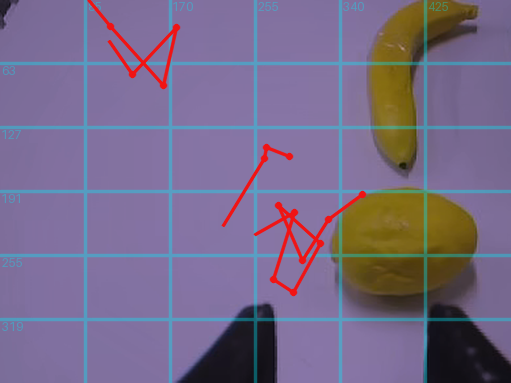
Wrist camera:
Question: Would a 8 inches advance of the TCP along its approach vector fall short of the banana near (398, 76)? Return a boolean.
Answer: true

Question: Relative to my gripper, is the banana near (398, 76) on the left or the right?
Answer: right

